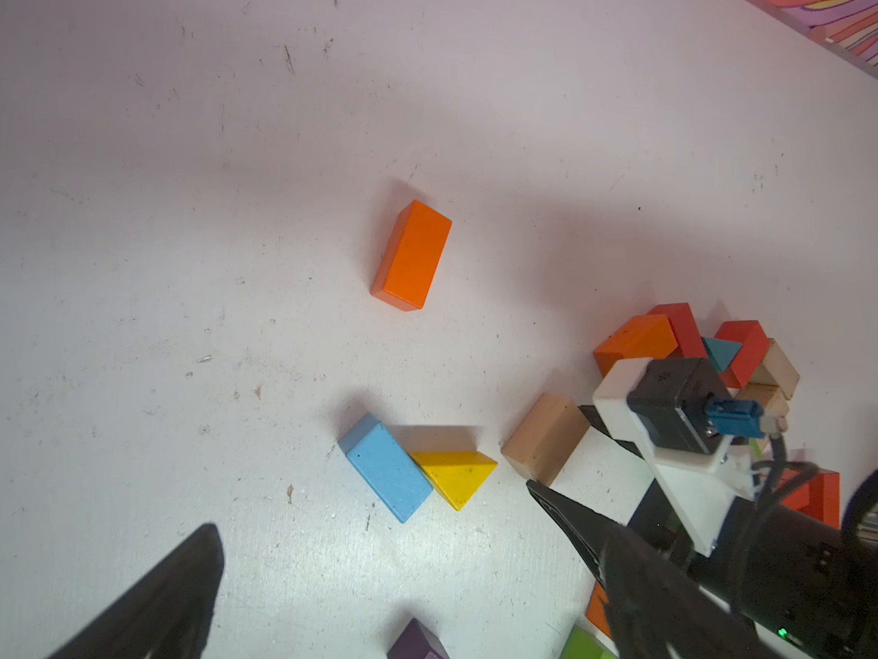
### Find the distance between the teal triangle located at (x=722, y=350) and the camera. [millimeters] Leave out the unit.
343

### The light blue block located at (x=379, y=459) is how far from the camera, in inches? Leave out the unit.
9.1

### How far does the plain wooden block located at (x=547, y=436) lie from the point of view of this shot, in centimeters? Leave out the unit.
27.6

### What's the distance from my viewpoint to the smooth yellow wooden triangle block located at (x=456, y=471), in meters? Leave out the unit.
0.249

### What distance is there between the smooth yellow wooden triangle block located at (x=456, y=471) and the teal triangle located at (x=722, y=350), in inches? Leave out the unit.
10.9

